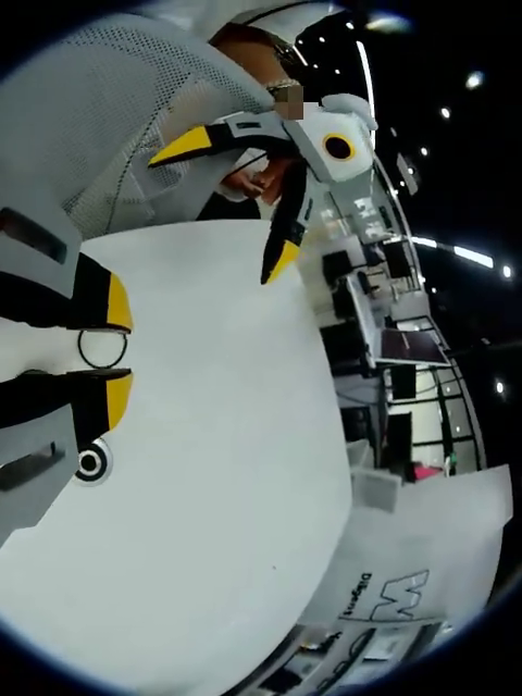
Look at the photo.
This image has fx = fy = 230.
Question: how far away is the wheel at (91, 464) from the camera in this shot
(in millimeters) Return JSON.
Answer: {"estimate_mm": 122}

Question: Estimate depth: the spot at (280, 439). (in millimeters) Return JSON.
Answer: {"estimate_mm": 358}

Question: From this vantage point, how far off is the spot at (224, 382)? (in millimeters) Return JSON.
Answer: {"estimate_mm": 273}

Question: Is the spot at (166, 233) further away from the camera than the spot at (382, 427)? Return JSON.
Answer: {"estimate": false}

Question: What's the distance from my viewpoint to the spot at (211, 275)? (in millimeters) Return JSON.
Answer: {"estimate_mm": 276}

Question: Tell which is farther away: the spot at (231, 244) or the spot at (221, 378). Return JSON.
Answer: {"estimate": "spot at (231, 244)"}

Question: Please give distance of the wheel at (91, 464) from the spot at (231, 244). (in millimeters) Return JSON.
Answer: {"estimate_mm": 322}

